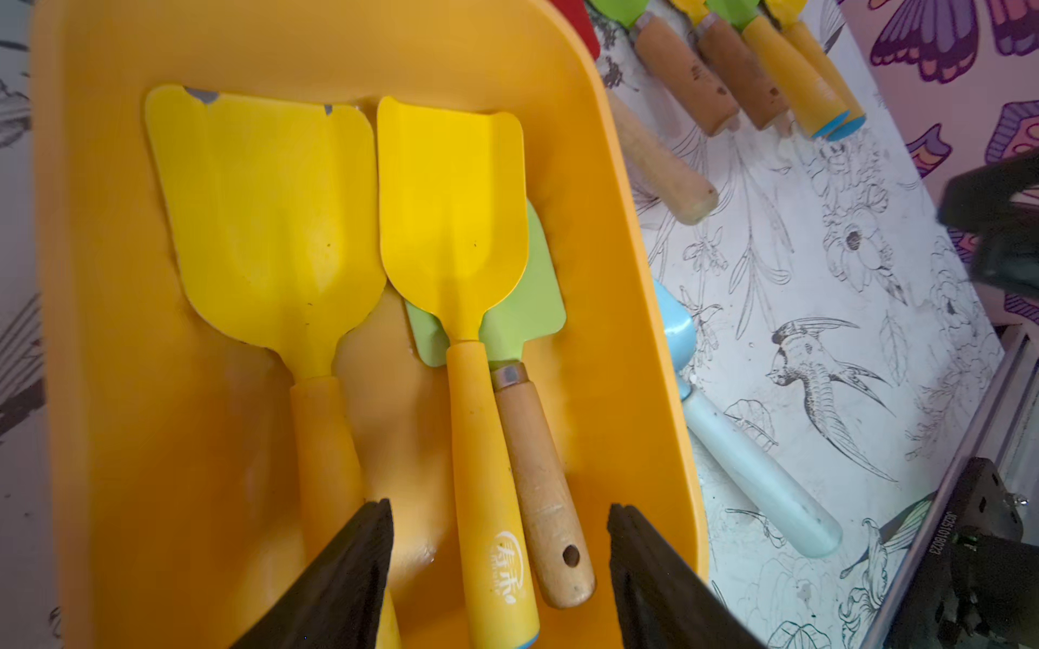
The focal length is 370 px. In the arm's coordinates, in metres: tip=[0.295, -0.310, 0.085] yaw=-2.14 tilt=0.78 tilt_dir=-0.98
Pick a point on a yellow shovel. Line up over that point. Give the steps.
Yellow shovel: at (452, 192)
Where the gripper would land: (460, 492)
Error right in the image: about -0.005 m
Error up in the image: about 0.115 m
Image right, in the arm's axes = (cos(yaw), sin(yaw)) = (cos(-2.14), sin(-2.14)) = (-0.539, -0.842)
Image up, in the arm's axes = (-sin(yaw), cos(yaw)) = (0.842, -0.539)
Move = error right * image right + error up * image up = -0.005 * (-0.539, -0.842) + 0.115 * (0.842, -0.539) = (0.100, -0.058) m
Goal = tip + move = (0.295, -0.310) + (0.100, -0.058) = (0.395, -0.368) m
Length of the move = sqrt(0.100^2 + (-0.058)^2) = 0.116 m
Lined up already (within 0.02 m)? 0.116 >= 0.02, so no
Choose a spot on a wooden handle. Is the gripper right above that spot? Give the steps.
Wooden handle: at (560, 560)
Where the gripper would land: (460, 492)
Error right in the image: about 0.038 m
Error up in the image: about -0.024 m
Image right, in the arm's axes = (cos(yaw), sin(yaw)) = (cos(-2.14), sin(-2.14)) = (-0.539, -0.842)
Image up, in the arm's axes = (-sin(yaw), cos(yaw)) = (0.842, -0.539)
Move = error right * image right + error up * image up = 0.038 * (-0.539, -0.842) + (-0.024) * (0.842, -0.539) = (-0.041, -0.019) m
Goal = tip + move = (0.295, -0.310) + (-0.041, -0.019) = (0.254, -0.329) m
Length of the move = sqrt((-0.041)^2 + (-0.019)^2) = 0.045 m
Lined up (within 0.02 m)? 0.045 >= 0.02, so no
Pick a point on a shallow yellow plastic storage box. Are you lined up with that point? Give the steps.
Shallow yellow plastic storage box: at (171, 426)
Where the gripper would land: (460, 492)
Error right in the image: about -0.087 m
Error up in the image: about 0.023 m
Image right, in the arm's axes = (cos(yaw), sin(yaw)) = (cos(-2.14), sin(-2.14)) = (-0.539, -0.842)
Image up, in the arm's axes = (-sin(yaw), cos(yaw)) = (0.842, -0.539)
Move = error right * image right + error up * image up = -0.087 * (-0.539, -0.842) + 0.023 * (0.842, -0.539) = (0.066, 0.061) m
Goal = tip + move = (0.295, -0.310) + (0.066, 0.061) = (0.361, -0.249) m
Length of the move = sqrt(0.066^2 + 0.061^2) = 0.090 m
Lined up (within 0.02 m)? 0.090 >= 0.02, so no
